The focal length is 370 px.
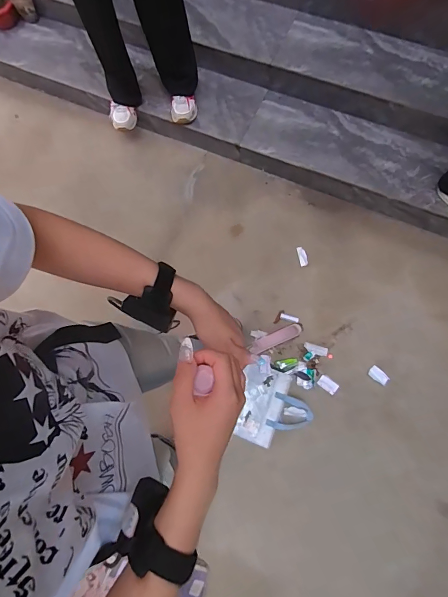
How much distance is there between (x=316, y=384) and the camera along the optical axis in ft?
4.194

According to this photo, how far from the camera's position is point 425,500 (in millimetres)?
1115

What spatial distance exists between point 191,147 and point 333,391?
1.117 meters

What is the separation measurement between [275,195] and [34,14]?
135.6 cm

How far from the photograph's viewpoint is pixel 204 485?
1.107 ft

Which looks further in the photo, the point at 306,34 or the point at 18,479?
the point at 306,34

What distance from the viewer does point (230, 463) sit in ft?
4.214

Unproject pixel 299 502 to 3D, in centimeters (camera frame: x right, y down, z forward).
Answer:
(25.1, 67.7, 121.5)

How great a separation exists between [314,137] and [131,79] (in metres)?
0.730

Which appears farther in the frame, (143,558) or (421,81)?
(421,81)

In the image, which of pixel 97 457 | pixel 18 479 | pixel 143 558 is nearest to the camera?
pixel 18 479

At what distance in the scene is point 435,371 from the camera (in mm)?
1229

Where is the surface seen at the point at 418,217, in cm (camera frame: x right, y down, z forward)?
(72.0, -30.0, 135.4)

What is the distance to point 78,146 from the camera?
162.2 cm

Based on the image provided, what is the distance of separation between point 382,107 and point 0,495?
158.5cm

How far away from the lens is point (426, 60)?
134.3 centimetres

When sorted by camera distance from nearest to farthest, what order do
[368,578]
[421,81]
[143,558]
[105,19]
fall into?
[143,558] → [368,578] → [105,19] → [421,81]

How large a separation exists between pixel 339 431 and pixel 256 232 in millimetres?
802

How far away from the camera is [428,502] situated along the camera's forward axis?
1114 mm

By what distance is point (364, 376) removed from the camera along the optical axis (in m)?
1.274

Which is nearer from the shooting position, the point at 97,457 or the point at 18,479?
the point at 18,479

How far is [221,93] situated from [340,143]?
52.2cm

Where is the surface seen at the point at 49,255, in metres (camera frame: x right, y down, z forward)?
(-0.176, -0.043, 0.371)
